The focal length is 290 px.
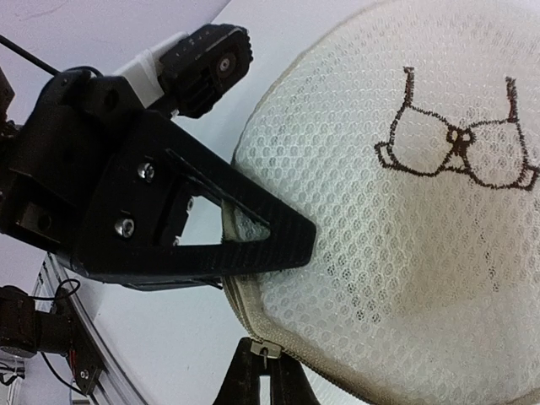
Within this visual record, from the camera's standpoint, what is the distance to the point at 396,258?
0.282 feet

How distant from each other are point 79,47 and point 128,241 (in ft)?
1.64

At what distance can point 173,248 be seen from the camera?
3.65 inches

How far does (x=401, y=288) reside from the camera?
0.272ft

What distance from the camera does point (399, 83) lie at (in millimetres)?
97

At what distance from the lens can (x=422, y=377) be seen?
0.07 metres

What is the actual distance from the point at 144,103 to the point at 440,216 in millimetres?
138

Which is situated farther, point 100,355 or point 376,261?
point 100,355

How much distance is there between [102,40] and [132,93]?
482mm

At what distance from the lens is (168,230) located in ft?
0.39

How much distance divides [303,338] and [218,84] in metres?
0.13

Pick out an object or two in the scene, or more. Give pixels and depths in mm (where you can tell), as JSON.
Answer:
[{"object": "bra pictogram", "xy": [460, 139]}, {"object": "laundry bag", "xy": [405, 253], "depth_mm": 85}]

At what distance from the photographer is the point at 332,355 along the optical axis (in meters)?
0.08

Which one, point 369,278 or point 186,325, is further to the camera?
point 186,325

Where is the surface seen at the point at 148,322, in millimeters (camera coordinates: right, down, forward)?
(-138, 142, 307)

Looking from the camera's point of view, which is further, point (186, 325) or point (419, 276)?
point (186, 325)

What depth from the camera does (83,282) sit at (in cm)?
41.0

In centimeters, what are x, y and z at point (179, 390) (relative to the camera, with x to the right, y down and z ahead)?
(-8.9, 19.6, 25.2)
